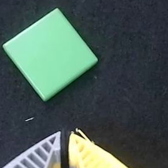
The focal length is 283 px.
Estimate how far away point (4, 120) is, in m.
0.145
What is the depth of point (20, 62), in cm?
14.2
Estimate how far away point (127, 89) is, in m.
0.153
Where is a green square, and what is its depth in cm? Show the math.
Pixel: (50, 53)
Edge pixels: (29, 26), (72, 82)
Size in the image = √((72 − 29)² + (82 − 26)²) = 71 px
Real size ≈ 3.5 cm
Distance = focal length × real size ÷ size in the image = 283 × 3.5 ÷ 71 = 14.0 cm
